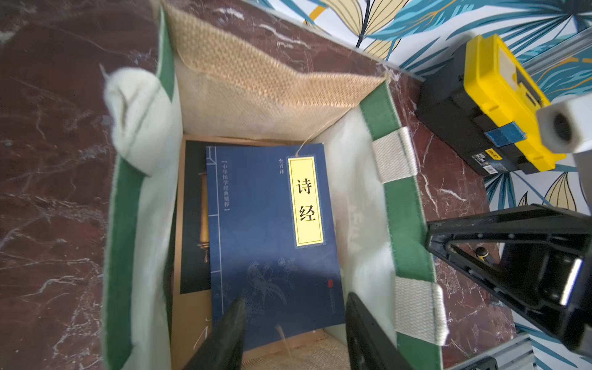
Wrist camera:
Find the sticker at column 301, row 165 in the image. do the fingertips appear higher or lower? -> lower
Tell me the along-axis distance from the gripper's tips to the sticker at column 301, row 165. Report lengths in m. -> 0.159 m
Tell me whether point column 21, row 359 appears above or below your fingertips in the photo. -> below
